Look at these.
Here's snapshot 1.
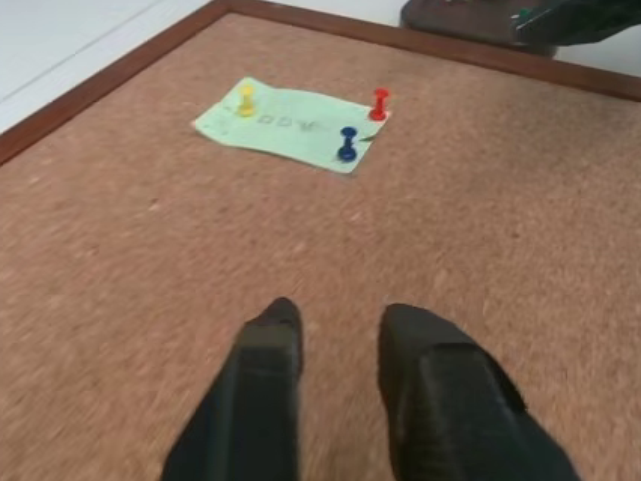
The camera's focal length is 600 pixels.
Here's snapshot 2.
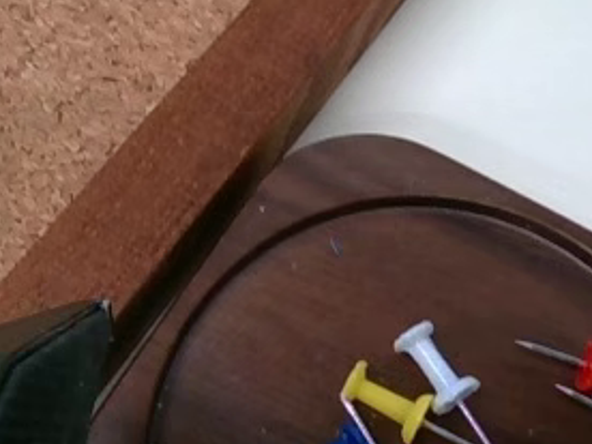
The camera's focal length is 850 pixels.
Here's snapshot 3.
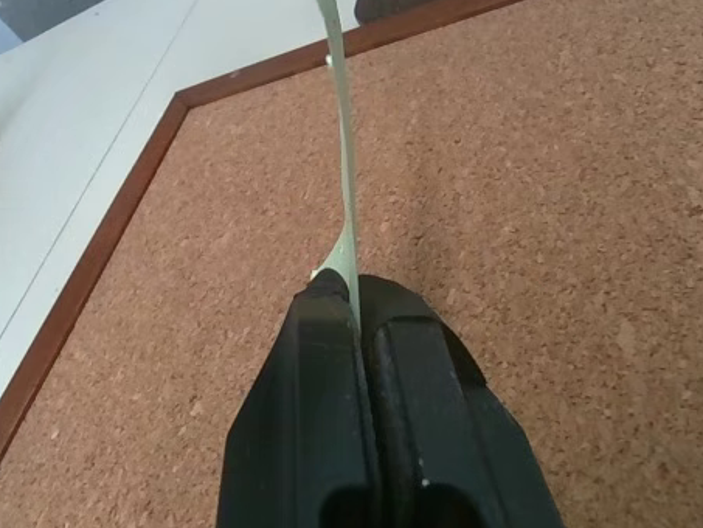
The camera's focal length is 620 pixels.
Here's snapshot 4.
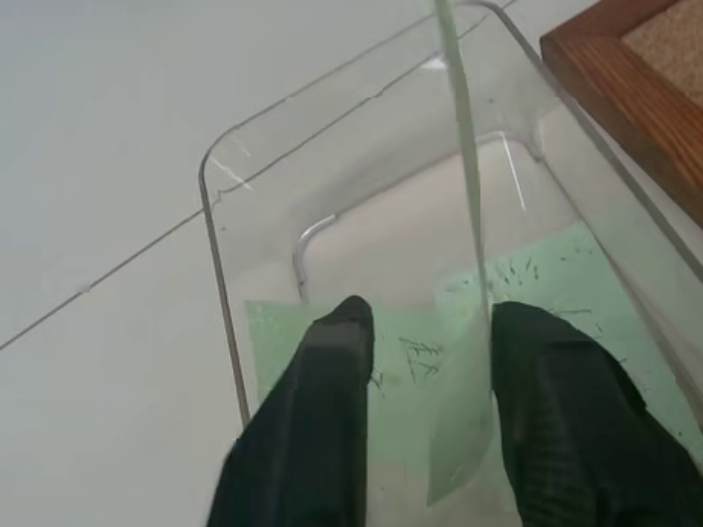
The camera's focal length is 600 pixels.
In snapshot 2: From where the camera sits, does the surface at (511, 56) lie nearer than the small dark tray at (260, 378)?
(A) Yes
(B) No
(B) No
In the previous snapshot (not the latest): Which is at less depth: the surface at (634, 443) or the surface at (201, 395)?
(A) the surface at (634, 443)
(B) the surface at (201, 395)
(A) the surface at (634, 443)
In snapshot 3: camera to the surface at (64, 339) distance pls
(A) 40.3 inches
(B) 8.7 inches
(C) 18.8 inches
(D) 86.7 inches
(B) 8.7 inches
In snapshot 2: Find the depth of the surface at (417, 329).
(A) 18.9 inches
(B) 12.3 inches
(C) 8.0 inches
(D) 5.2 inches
(D) 5.2 inches
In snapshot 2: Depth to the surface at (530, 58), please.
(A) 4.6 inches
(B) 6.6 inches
(B) 6.6 inches
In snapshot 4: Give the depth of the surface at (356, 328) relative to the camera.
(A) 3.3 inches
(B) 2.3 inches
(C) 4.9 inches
(A) 3.3 inches
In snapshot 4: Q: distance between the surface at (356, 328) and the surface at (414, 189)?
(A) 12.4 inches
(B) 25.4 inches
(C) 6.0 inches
(C) 6.0 inches
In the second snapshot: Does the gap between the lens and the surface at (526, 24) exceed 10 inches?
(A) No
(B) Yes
(A) No
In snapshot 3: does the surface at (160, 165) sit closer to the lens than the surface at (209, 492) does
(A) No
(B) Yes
(A) No
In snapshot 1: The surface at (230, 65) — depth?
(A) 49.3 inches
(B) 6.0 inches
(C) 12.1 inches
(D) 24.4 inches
(C) 12.1 inches
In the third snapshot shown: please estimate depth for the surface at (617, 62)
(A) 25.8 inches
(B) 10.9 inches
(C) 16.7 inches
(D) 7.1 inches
(D) 7.1 inches
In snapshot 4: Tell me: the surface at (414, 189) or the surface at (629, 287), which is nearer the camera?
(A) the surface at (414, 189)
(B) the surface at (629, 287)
(B) the surface at (629, 287)
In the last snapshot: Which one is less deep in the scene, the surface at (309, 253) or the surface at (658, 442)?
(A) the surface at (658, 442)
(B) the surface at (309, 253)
(A) the surface at (658, 442)
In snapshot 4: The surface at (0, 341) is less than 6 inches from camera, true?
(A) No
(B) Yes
(A) No
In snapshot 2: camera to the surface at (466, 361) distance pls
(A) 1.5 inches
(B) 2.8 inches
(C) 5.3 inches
(C) 5.3 inches
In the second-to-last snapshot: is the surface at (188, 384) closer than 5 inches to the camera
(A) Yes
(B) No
(B) No
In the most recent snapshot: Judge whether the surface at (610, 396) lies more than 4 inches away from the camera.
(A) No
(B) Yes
(A) No
